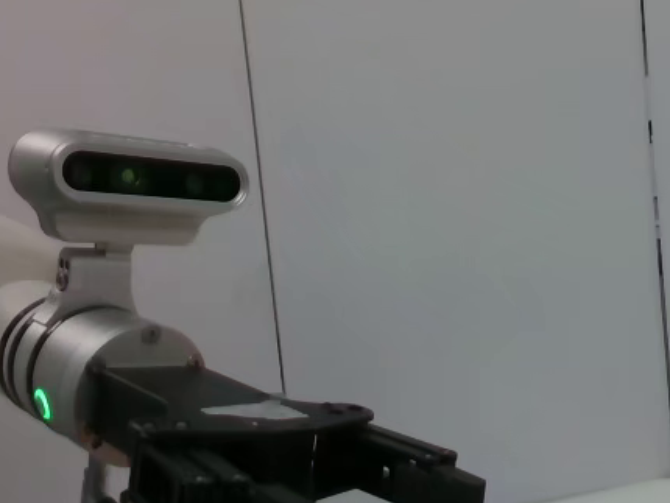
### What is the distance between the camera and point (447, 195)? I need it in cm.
That's 94.6 centimetres.

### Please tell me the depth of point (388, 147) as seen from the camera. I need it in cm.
Around 92.6 centimetres.

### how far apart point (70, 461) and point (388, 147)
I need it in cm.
I get 41.4 centimetres.

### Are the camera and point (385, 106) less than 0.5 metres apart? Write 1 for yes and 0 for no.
0

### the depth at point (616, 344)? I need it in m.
Its depth is about 1.000 metres.

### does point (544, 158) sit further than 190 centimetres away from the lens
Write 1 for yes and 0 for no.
0

